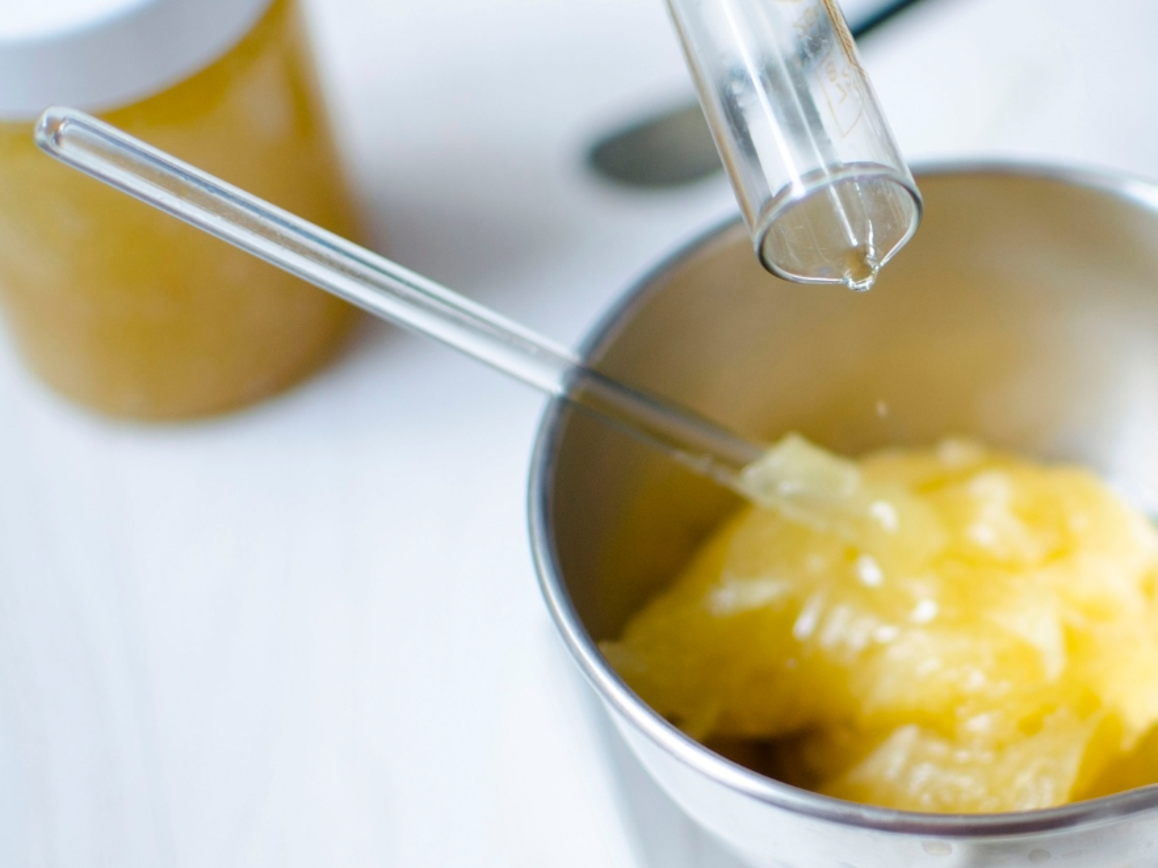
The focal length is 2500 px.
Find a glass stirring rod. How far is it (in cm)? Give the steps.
Pixel: (391, 292)
Edge pixels: (42, 118), (763, 495)
Size in the image = √((763 - 42)² + (495 - 118)²) = 814 px
Real size ≈ 11.6 cm
Depth = focal length · real size / size in the image = 2500 · 11.6 / 814 = 35.6 cm
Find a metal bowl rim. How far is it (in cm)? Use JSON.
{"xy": [1023, 821], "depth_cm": 31.9}
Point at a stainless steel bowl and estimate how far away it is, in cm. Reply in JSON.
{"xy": [1019, 376], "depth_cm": 43.5}
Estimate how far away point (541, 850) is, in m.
0.405
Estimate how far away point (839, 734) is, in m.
0.386
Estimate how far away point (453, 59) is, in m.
0.528
